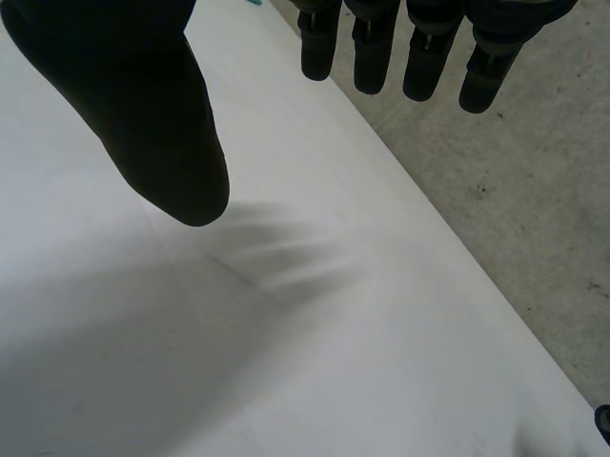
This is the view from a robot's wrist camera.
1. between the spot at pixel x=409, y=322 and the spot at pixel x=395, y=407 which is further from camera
the spot at pixel x=409, y=322
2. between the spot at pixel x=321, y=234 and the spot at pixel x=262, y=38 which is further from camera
the spot at pixel x=262, y=38
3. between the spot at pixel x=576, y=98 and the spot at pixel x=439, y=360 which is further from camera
the spot at pixel x=576, y=98
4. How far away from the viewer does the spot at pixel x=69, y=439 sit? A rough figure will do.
12 centimetres
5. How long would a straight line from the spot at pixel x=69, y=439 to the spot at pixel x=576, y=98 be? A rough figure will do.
66 centimetres
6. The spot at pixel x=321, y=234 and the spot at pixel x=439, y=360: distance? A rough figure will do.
14 centimetres
